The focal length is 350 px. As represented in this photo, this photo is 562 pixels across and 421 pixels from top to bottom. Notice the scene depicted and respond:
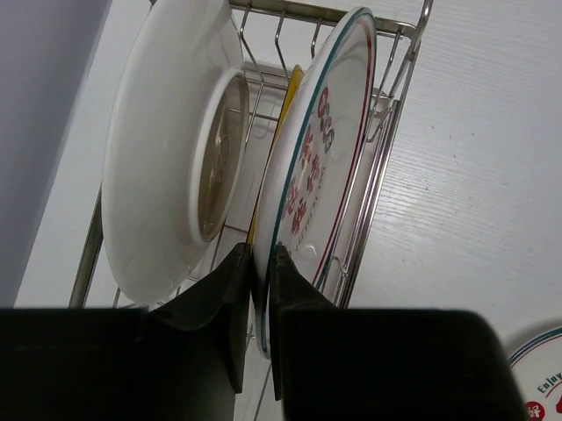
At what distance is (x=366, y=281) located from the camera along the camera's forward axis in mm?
340

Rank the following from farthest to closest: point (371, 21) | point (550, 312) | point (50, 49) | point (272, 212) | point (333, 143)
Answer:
point (50, 49), point (550, 312), point (333, 143), point (371, 21), point (272, 212)

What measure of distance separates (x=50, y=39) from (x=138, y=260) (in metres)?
0.361

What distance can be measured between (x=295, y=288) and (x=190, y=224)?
0.371 ft

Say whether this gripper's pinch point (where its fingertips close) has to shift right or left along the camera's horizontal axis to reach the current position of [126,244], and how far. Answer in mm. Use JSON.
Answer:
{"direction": "left", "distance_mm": 61}

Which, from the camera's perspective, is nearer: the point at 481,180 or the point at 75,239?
the point at 481,180

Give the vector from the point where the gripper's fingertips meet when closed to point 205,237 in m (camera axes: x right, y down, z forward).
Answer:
(-0.040, -0.001, 0.077)

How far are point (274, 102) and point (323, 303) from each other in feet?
0.969

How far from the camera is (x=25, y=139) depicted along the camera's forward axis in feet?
1.298

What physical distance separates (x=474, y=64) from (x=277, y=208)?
1.027 feet

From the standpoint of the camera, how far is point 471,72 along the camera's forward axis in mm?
328

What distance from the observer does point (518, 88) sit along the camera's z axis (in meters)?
0.321

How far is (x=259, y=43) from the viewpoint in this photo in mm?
359

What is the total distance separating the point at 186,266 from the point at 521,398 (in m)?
0.210

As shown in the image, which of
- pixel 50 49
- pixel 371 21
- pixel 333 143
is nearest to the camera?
pixel 371 21

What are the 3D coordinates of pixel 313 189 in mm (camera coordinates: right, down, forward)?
(23, -14, 200)

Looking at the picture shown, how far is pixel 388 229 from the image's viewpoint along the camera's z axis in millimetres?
337

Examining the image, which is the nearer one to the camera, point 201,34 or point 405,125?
point 201,34

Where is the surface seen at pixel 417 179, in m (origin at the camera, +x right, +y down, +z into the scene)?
(0.139, -0.034, 0.334)

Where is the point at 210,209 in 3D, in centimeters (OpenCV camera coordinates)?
(-4.3, -0.3, 23.0)

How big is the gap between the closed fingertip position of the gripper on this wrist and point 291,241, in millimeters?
37

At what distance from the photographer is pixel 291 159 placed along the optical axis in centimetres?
12.5

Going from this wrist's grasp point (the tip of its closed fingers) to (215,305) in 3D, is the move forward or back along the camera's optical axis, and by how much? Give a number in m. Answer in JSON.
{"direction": "back", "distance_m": 0.068}

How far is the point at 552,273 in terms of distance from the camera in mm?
312

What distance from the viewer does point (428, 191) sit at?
0.332 m

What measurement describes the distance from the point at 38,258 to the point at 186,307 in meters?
0.421

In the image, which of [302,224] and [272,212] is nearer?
[272,212]
